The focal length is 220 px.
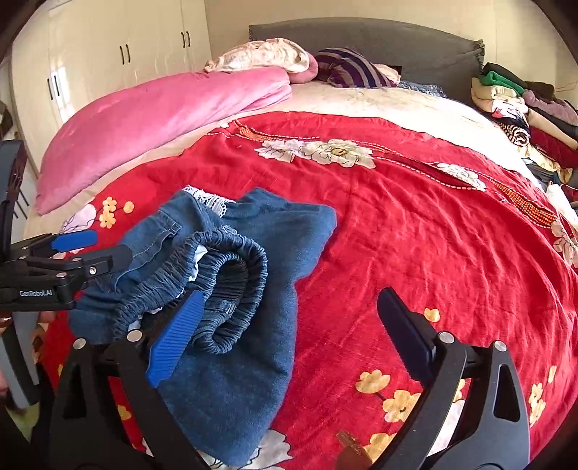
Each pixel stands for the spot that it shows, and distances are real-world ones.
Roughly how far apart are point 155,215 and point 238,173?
130 millimetres

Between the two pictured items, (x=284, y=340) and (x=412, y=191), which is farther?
(x=412, y=191)

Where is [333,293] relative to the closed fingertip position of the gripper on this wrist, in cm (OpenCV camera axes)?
(3.5, 1.4, 4.1)

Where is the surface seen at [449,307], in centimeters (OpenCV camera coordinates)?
(14.0, 6.6, 14.7)

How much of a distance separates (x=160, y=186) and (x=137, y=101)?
0.47 m

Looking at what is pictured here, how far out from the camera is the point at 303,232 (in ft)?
0.59

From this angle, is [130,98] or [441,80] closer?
[130,98]

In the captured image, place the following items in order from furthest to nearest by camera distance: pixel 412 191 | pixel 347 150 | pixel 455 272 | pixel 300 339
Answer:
pixel 347 150, pixel 412 191, pixel 455 272, pixel 300 339

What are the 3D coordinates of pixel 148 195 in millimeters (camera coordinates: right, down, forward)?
(-213, -54, 288)

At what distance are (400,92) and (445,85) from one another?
2.093 feet

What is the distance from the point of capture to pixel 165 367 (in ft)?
0.21

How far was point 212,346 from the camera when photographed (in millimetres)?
112

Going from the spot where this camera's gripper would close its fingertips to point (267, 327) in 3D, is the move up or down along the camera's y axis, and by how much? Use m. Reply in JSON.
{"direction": "down", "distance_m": 0.023}

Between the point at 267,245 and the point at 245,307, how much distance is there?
2.20 inches

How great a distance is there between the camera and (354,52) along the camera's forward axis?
42.87 inches

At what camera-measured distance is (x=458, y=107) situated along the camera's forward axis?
2.772 feet

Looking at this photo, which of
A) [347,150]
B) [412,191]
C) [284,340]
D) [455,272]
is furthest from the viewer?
[347,150]

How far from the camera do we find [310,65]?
108.4cm

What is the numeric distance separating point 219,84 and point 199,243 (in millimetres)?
697

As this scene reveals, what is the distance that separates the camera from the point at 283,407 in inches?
4.17

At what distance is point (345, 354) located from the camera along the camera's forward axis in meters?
0.13

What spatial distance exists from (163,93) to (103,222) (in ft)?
1.73

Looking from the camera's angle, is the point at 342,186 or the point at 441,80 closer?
the point at 342,186

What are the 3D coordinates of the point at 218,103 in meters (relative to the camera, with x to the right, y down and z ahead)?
(-0.223, -0.400, 0.598)

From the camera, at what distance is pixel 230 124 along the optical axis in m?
0.49

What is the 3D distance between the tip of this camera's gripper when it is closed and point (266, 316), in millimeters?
23

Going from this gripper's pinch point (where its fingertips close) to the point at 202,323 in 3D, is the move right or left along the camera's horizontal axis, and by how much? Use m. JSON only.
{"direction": "left", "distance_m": 0.053}
